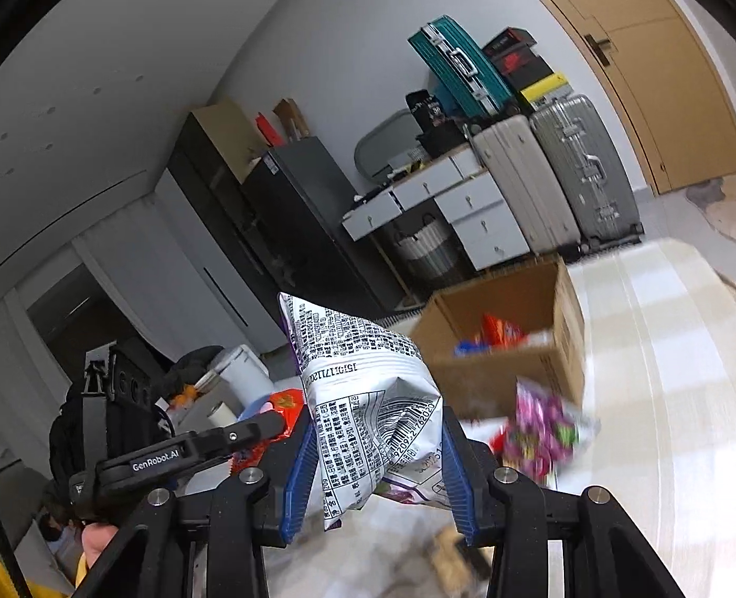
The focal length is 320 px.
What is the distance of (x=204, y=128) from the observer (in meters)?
2.402

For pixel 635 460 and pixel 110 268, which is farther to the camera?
pixel 110 268

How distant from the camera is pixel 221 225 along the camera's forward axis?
298.9cm

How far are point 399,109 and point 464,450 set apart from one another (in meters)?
2.487

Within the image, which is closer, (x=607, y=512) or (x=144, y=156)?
(x=607, y=512)

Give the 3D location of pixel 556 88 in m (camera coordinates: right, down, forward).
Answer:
(0.971, -1.159, 1.219)

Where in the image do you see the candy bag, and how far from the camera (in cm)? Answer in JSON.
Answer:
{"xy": [540, 434], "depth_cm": 23.2}

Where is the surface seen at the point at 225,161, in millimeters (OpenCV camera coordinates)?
(-1253, -1250, 2482)

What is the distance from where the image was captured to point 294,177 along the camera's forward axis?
2229 millimetres

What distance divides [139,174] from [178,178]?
532 mm

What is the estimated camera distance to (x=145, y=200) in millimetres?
3270

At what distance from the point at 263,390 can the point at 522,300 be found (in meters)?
1.029

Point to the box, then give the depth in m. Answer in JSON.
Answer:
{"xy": [509, 350], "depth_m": 0.274}

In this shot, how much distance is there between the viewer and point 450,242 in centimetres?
208.4

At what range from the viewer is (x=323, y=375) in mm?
105

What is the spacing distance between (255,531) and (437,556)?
0.833ft

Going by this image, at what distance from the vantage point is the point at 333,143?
97.60 inches

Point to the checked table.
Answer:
(676, 392)

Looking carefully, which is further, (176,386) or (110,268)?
(110,268)

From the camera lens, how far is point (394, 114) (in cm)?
201.3
